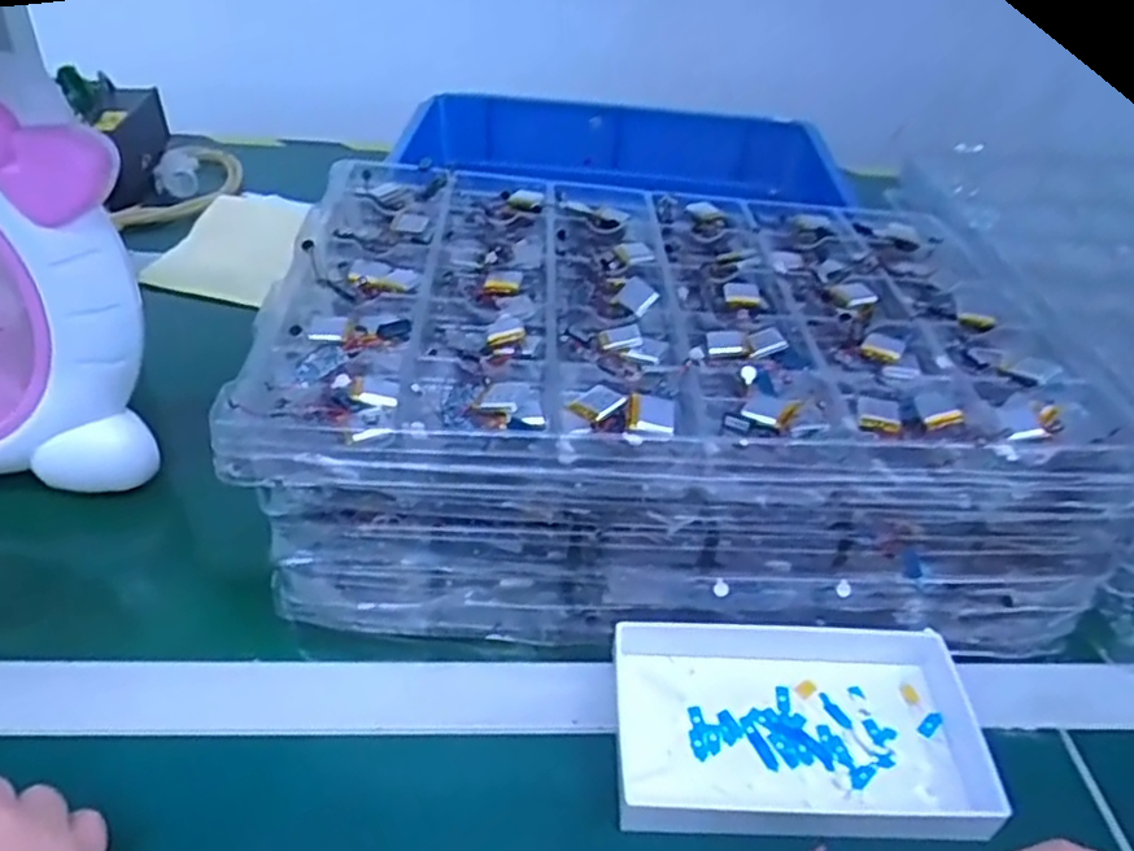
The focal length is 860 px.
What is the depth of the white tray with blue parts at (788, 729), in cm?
42.6
